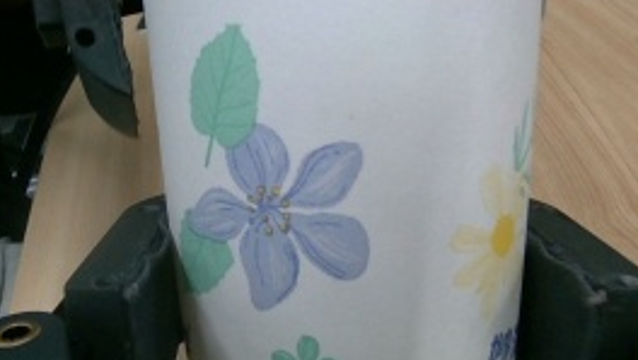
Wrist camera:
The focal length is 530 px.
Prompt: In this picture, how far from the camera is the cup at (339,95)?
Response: around 60 millimeters

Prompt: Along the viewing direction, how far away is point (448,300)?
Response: around 67 millimeters

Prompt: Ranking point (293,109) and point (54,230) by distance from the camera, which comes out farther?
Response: point (54,230)

